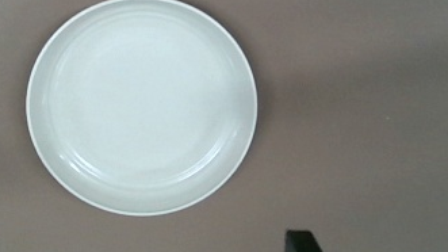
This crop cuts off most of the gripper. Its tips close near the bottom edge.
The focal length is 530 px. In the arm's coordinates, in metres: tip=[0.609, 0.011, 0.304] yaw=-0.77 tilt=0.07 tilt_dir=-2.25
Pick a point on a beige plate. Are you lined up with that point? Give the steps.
Beige plate: pixel (140, 105)
Spot straight below the gripper: (151, 55)
Gap right in the image ≈ -0.011 m
Gap up in the image ≈ -0.046 m
Image right, in the arm's axes = (cos(yaw), sin(yaw)) = (cos(-0.77), sin(-0.77)) = (0.718, -0.696)
Image up, in the arm's axes = (-sin(yaw), cos(yaw)) = (0.696, 0.718)
Move = gap right * image right + gap up * image up = -0.011 * (0.718, -0.696) + (-0.046) * (0.696, 0.718) = (-0.040, -0.025) m
Target = tip + move = (0.609, 0.011) + (-0.040, -0.025) = (0.569, -0.014) m
Distance to move = sqrt((-0.040)^2 + (-0.025)^2) = 0.047 m
Lined up (within 0.02 m)? 0.047 >= 0.02, so no
